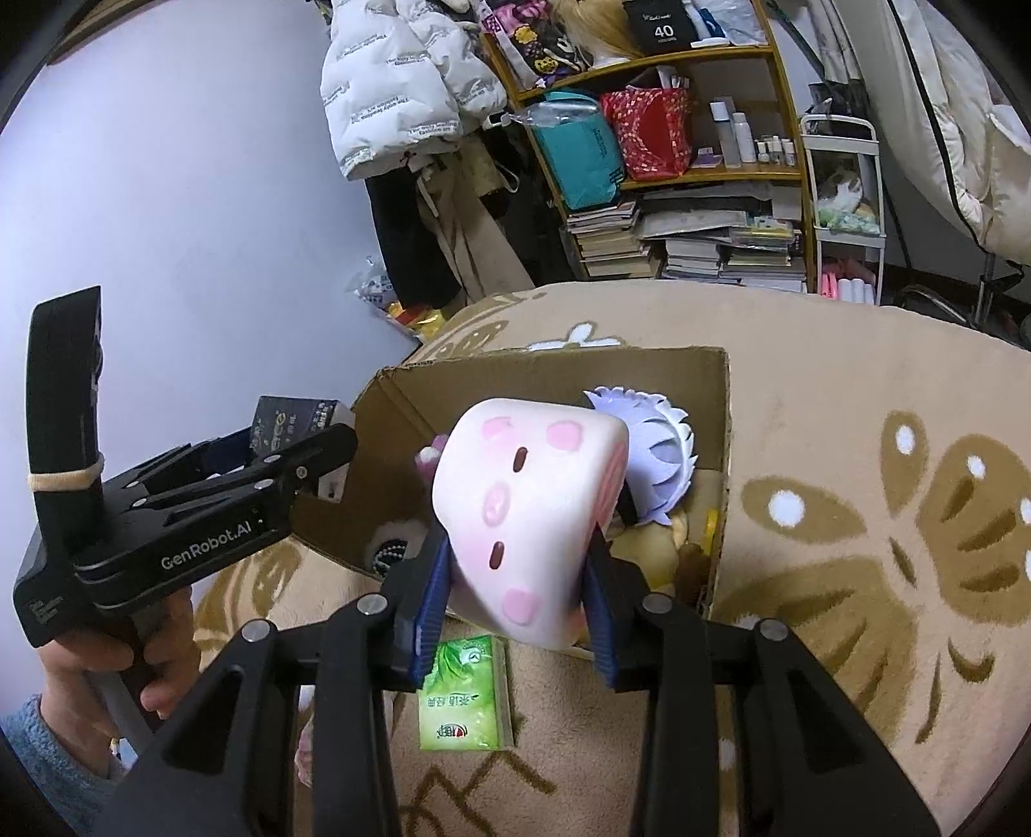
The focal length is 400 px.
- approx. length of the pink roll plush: 2.7 inches.
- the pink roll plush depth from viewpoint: 3.8 inches.
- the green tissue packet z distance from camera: 7.5 inches.
